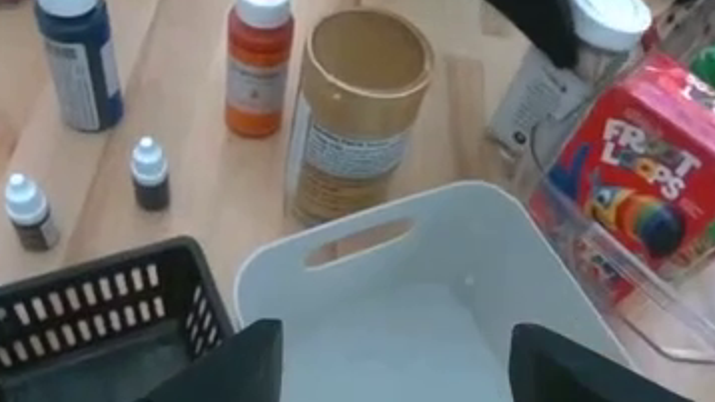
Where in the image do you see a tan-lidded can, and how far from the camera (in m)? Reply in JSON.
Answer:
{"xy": [358, 103], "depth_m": 0.281}

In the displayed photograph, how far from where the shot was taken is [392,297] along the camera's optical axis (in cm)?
34.4

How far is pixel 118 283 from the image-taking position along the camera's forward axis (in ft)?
0.971

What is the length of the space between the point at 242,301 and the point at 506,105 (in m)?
0.213

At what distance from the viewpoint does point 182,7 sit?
0.447 meters

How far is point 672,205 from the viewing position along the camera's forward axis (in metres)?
0.296

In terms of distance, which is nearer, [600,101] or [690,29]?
[600,101]

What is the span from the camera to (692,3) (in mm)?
479

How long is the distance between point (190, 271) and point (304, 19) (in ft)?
0.786

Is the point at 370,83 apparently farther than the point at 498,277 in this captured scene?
No

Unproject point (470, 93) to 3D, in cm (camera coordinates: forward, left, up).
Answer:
(45.0, -7.7, 7.4)

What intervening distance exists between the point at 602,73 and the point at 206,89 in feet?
0.759

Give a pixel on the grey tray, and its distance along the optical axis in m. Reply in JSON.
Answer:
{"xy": [414, 349], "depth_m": 0.330}

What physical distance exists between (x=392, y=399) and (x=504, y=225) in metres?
0.101

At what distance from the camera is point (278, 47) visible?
1.120 ft

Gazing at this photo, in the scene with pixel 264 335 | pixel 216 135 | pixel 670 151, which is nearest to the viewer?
pixel 264 335

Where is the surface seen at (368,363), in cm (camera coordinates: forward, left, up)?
(32.0, -0.5, -8.1)

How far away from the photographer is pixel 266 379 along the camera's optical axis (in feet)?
0.292

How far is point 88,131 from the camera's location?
369 millimetres
